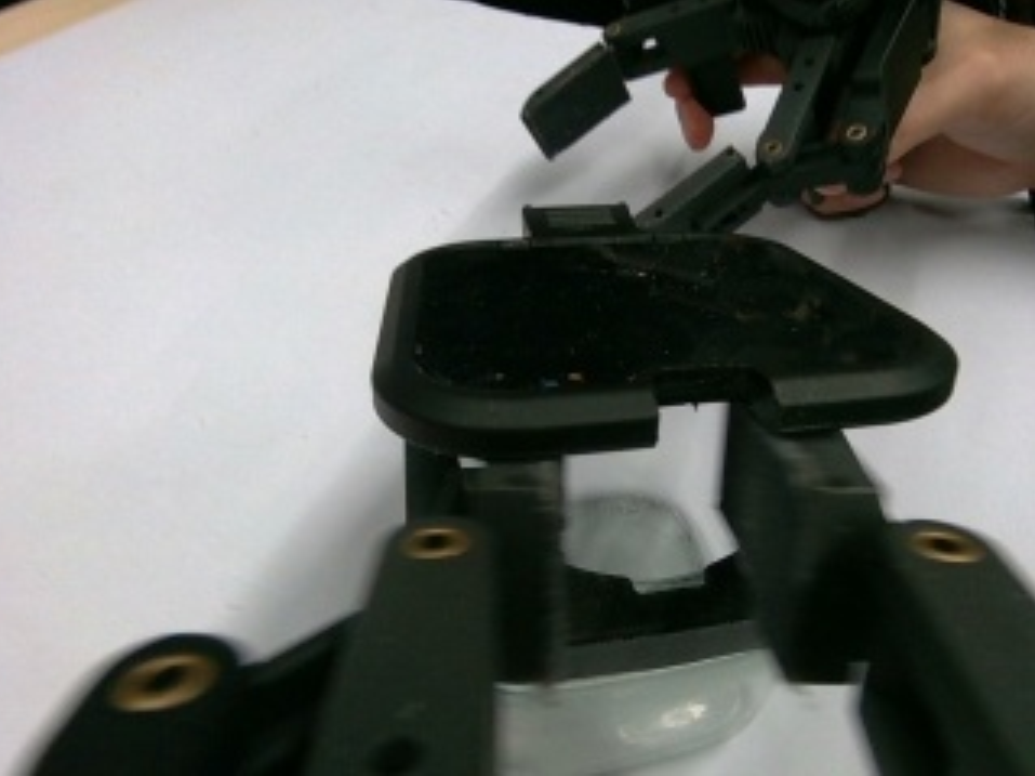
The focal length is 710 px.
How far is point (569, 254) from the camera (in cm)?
12.9
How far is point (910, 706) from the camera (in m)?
0.065
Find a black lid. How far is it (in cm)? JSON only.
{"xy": [660, 323], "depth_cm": 9.5}
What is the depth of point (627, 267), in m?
0.122
